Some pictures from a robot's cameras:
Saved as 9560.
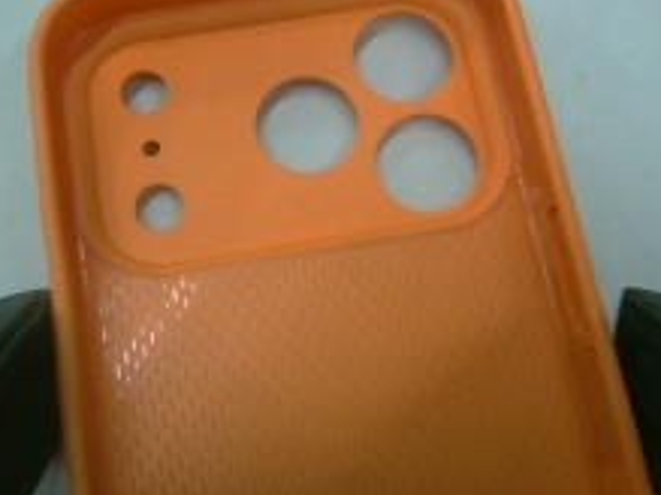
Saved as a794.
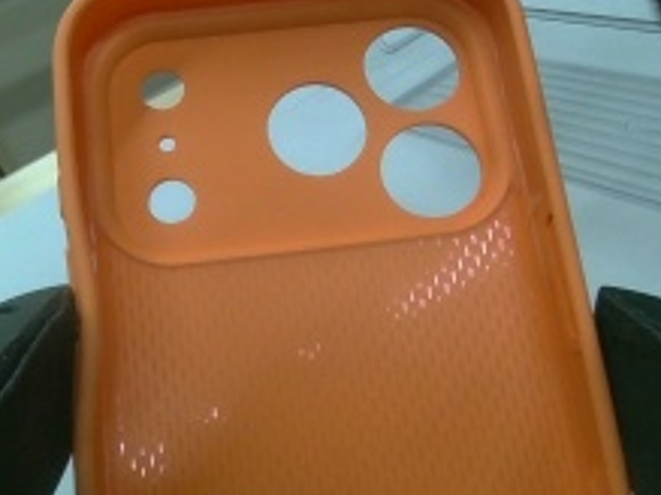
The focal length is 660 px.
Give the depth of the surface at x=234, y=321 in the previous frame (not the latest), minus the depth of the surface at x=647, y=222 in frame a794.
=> -0.177 m
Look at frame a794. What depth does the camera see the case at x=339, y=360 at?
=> 0.091 m
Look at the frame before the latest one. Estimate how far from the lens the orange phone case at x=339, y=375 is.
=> 0.089 m
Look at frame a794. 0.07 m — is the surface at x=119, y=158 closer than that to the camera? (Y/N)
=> N
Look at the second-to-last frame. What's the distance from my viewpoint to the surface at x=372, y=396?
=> 0.089 m
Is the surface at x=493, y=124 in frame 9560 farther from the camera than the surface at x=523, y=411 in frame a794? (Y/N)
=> Y
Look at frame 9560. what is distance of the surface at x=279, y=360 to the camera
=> 0.089 m
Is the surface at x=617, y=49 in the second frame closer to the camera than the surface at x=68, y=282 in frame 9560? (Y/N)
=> N
